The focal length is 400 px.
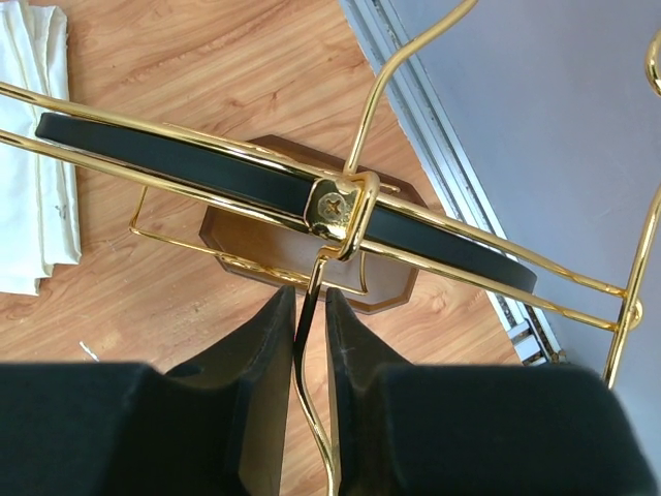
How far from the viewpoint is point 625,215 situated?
0.29 meters

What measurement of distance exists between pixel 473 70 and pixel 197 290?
33.0 cm

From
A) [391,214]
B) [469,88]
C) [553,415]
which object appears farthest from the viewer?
[469,88]

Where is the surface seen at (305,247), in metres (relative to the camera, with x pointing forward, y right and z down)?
(0.397, -0.022, 0.002)

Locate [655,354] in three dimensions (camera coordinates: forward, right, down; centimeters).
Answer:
(33.5, 27.6, 9.2)

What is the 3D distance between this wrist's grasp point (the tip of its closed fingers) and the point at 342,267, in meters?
0.26

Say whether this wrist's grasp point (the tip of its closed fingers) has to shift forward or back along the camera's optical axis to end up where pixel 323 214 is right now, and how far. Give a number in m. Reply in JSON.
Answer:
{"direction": "back", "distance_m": 0.037}

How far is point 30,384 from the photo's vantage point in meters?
0.03

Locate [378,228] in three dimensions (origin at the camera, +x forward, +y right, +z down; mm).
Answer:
(116, 15, -5)

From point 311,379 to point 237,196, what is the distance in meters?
0.33

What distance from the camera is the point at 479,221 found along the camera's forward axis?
0.45 meters

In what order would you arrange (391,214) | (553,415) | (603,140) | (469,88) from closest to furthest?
(553,415) < (391,214) < (603,140) < (469,88)

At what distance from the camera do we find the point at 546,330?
0.47 metres

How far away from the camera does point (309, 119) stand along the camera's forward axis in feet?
1.31

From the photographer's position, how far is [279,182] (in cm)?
11.2

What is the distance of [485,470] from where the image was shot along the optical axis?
1.15 inches

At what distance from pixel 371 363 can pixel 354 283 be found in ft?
1.08

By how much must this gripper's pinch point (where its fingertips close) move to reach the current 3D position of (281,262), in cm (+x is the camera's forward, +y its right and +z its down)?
(24.4, -3.9, -0.2)

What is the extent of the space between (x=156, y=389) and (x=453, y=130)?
0.46 meters

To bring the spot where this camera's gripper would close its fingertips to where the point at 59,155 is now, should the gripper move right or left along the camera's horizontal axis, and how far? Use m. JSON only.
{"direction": "left", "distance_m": 0.077}

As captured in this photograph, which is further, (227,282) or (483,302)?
(483,302)

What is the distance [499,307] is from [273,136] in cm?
30.2

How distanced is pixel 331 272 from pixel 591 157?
0.24 meters

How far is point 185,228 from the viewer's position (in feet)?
1.28

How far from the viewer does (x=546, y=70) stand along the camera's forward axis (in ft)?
0.94

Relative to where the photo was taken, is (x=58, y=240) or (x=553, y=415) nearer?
(x=553, y=415)

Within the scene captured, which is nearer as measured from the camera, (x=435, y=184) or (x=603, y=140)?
(x=603, y=140)
